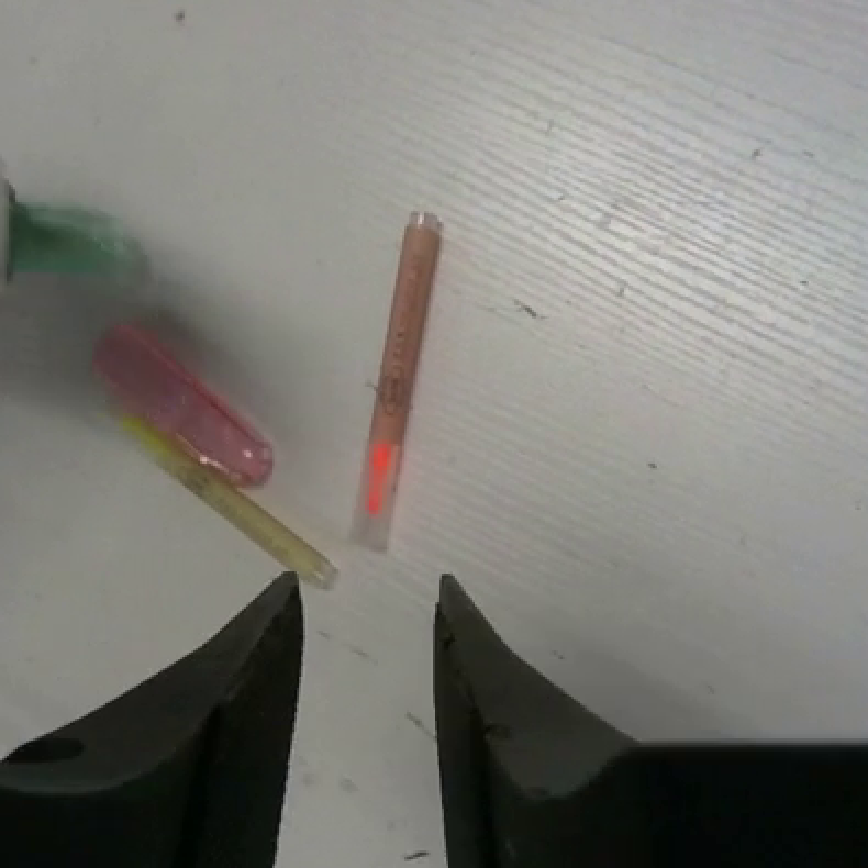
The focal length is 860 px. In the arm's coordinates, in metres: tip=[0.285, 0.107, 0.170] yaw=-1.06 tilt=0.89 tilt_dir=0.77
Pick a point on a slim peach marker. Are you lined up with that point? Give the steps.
Slim peach marker: pixel (420, 247)
Spot straight below the gripper: (525, 527)
Offset right in the picture: about -0.036 m
Offset up in the picture: about 0.097 m
Picture right, in the arm's axes = (cos(yaw), sin(yaw)) = (cos(-1.06), sin(-1.06)) = (0.489, -0.872)
Picture up, in the arm's axes = (-sin(yaw), cos(yaw)) = (0.872, 0.489)
Move = offset right * picture right + offset up * picture up = -0.036 * (0.489, -0.872) + 0.097 * (0.872, 0.489) = (0.067, 0.079) m
Target = tip + move = (0.285, 0.107) + (0.067, 0.079) = (0.352, 0.186) m
Distance to move = sqrt(0.067^2 + 0.079^2) = 0.104 m
Lined up (within 0.02 m)? 0.104 >= 0.02, so no
